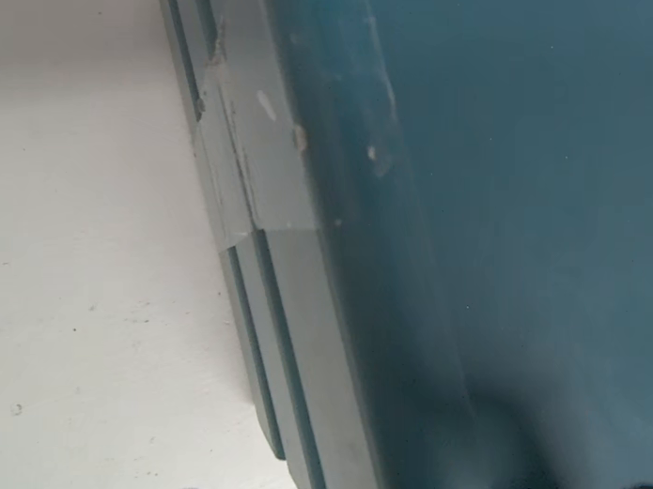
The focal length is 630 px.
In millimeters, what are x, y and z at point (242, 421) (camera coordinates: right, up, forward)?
(-35, -74, 311)

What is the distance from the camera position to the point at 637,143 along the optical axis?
0.381 feet

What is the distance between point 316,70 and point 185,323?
226mm

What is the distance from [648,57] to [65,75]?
256mm

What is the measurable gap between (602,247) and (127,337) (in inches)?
9.22

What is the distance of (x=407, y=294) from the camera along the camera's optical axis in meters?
0.098

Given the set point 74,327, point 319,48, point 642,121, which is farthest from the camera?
point 74,327

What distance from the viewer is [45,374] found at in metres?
0.294

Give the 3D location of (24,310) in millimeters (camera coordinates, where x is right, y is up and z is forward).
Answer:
(-123, -23, 293)

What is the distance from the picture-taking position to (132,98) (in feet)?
0.989

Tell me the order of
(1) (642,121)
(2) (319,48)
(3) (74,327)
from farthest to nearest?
(3) (74,327) > (1) (642,121) > (2) (319,48)

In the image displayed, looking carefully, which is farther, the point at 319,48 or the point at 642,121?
the point at 642,121

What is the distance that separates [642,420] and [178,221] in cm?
23.2

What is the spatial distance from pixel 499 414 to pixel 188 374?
0.217 m

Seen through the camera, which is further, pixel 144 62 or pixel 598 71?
pixel 144 62

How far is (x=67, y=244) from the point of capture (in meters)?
0.296

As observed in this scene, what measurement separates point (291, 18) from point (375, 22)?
1.6 cm

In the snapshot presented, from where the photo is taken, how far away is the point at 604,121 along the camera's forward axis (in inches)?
4.51

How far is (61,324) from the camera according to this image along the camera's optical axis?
0.969 feet

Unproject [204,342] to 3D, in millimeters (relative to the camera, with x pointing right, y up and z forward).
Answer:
(-53, -39, 307)

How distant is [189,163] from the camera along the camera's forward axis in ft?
1.006

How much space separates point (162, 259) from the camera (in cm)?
30.4
